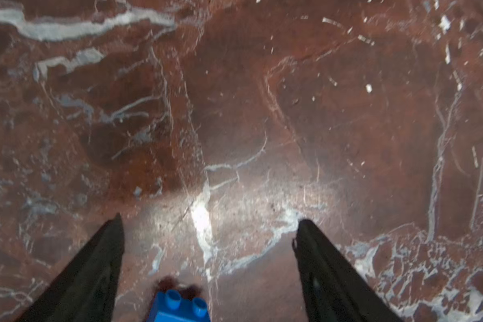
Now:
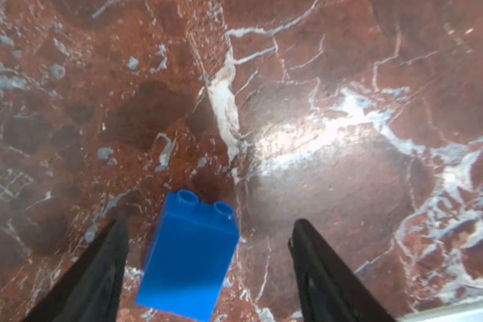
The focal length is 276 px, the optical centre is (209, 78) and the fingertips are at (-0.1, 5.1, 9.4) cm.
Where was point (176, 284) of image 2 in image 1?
out of view
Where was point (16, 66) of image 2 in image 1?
[50, 196]
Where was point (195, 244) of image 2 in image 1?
out of view
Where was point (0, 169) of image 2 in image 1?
[25, 279]
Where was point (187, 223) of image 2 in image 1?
[172, 319]
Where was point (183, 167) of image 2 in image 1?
[170, 269]
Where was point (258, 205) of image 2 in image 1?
[225, 297]
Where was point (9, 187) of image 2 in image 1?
[30, 294]
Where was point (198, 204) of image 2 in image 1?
[181, 302]
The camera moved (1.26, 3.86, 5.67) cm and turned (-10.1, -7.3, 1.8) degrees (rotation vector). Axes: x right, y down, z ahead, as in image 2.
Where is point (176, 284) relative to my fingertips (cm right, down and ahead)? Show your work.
Match in image 1: out of view, so can't triangulate
Estimated depth ≈ 11.0 cm
Right of the camera ≈ -1.3 cm
Down from the camera ≈ 7.7 cm
Offset = (right, down, depth) − fingertips = (-1.3, 7.7, 11.0) − (-0.1, 5.1, 9.4) = (-1.2, 2.6, 1.6) cm
Would closing now pinch that exact spot? no
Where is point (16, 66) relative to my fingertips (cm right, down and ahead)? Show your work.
Match in image 1: (50, 196)
Lens distortion: small
Without the rotation = (50, 196) rotated by (10.1, 7.3, -1.8) degrees = (104, 141)
Shift in x = 104 − 16 = 88 px
Pixels from centre = 104 − 209 = -105 px
Depth = (focal length × move right − pixels from centre × move ahead) ÷ shift = (276 × 1.26 − (-105) × 5.67) ÷ 88 = (347.76 − (-595.35)) ÷ 88 = 943.11 ÷ 88 = 10.7 cm
Right of the camera = (x − centre x) × depth ÷ focal length = (16 − 209) × 10.7 ÷ 276 = -7.5 cm
Down from the camera = (y − centre y) × depth ÷ focal length = (66 − 78) × 10.7 ÷ 276 = -0.5 cm
Offset = (right, down, depth) − fingertips = (-7.5, -0.5, 10.7) − (-0.1, 5.1, 9.4) = (-7.4, -5.6, 1.3) cm
Would closing now pinch that exact spot? no
